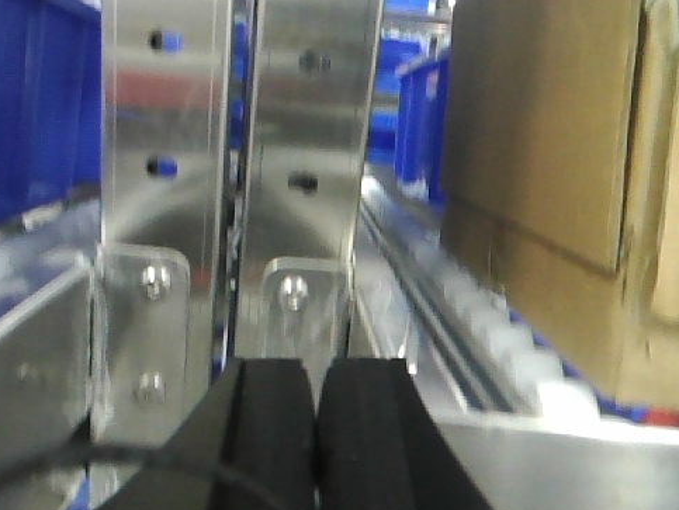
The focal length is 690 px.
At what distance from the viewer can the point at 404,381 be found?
0.10 m

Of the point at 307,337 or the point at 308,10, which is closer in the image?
the point at 308,10

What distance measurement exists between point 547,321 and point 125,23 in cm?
22.6

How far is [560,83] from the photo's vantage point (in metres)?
0.31

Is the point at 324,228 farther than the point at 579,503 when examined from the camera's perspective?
Yes

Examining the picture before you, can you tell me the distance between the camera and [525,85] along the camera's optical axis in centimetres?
32.7

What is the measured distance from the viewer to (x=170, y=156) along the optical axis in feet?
0.92

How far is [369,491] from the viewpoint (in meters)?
0.08

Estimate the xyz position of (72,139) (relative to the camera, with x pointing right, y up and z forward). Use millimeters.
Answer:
(-217, 94, 553)

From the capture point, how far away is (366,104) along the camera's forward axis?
0.28m

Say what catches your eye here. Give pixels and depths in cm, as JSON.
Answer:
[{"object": "steel uprights", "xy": [172, 108], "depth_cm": 27.3}]

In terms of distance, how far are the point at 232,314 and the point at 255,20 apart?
0.13m

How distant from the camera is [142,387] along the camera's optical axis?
0.30 m

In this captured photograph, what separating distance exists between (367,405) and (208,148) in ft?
0.66

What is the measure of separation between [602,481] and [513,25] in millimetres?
218

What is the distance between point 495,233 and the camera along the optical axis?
0.37 meters

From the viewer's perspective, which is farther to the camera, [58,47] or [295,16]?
[58,47]

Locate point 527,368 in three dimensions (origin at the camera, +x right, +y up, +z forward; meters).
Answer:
(0.078, -0.047, 0.302)
